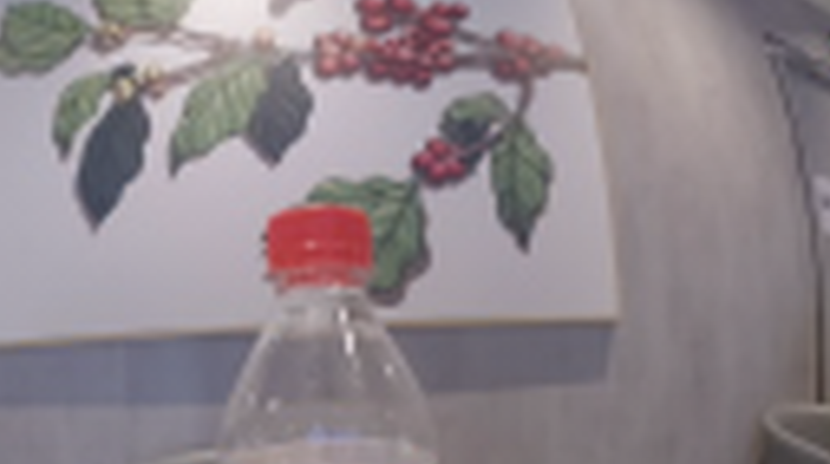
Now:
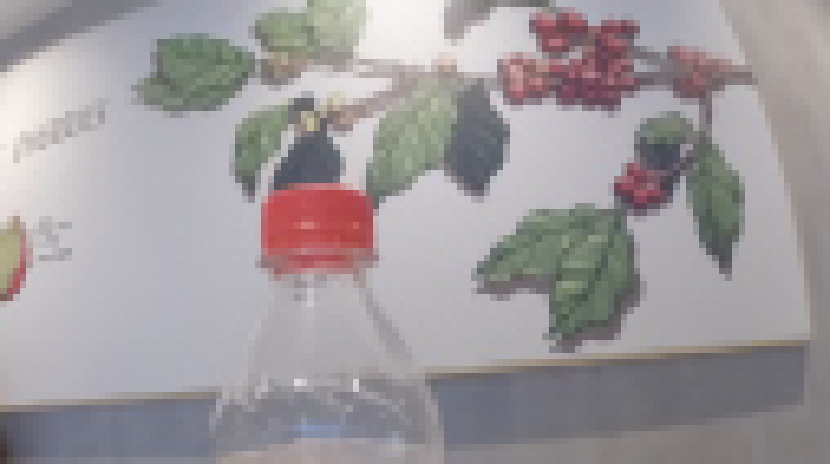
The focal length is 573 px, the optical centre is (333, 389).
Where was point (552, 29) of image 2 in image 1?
[376, 9]
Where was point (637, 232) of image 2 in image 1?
[429, 204]
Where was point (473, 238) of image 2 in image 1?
[263, 203]
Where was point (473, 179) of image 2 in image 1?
[271, 147]
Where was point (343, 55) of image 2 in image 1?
[168, 26]
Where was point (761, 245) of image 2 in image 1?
[567, 224]
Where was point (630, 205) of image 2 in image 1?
[426, 179]
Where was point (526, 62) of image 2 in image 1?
[343, 39]
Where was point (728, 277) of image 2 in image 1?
[525, 252]
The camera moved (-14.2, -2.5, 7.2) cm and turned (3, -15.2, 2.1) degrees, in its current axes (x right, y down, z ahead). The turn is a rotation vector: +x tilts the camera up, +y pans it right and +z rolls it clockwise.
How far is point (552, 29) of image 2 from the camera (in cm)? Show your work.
Match in image 1: (376, 9)
Lens distortion: too large to triangulate
Depth by eye ≈ 112.7 cm
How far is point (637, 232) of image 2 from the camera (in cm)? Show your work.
Match in image 1: (429, 204)
Lens distortion: too large to triangulate
Depth by eye ≈ 112.5 cm
